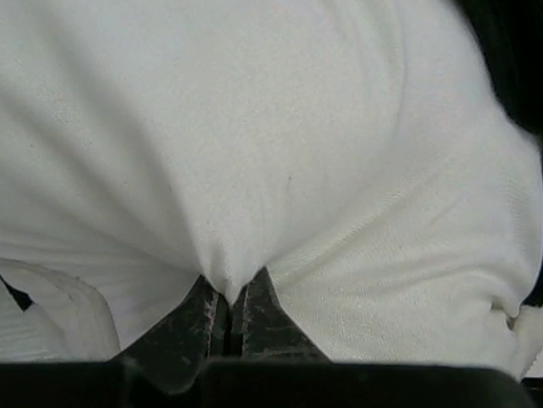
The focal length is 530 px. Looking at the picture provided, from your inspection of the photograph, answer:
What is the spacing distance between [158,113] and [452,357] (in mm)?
126

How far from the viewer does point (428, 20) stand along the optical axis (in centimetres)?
17.5

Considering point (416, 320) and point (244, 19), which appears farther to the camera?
point (416, 320)

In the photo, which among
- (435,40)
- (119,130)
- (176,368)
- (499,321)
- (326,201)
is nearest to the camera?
(176,368)

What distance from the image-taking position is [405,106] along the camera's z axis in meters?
0.169

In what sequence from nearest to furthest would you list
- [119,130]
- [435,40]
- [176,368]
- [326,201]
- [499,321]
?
[176,368] → [119,130] → [326,201] → [435,40] → [499,321]

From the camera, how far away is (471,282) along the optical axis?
0.184 meters

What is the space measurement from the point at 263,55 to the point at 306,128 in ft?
0.075

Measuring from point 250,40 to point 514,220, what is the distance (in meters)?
0.121

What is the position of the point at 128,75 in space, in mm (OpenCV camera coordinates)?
(-35, -31, 128)

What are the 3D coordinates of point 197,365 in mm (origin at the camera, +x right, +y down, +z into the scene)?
(-11, 24, 78)

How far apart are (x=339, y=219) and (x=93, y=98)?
7.7cm

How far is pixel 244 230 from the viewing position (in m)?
0.132

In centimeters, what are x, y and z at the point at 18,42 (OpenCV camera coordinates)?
(-6.1, -3.9, 12.6)

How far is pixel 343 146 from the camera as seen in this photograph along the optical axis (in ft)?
0.501

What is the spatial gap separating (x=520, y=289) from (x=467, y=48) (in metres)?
0.094

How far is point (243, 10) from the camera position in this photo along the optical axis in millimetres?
145

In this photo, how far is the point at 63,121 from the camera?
12.7 cm

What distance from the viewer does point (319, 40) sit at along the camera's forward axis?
0.152m

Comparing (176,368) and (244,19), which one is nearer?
(176,368)

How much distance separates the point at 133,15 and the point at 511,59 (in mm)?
137

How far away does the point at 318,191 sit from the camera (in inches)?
5.83

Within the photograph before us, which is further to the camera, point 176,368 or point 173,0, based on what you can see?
point 173,0
